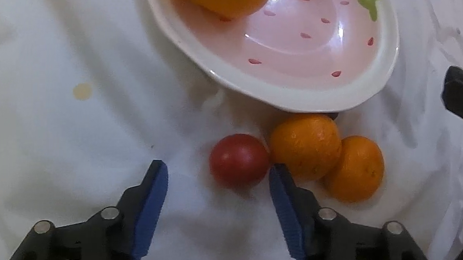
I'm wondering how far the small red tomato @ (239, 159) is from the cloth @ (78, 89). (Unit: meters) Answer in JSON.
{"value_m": 0.094}

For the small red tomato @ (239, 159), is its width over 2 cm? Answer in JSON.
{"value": true}

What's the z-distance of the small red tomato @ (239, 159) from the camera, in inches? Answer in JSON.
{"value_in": 4.7}

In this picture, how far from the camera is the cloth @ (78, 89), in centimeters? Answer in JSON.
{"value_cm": 11.7}

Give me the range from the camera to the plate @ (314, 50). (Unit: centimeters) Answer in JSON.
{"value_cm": 16.1}

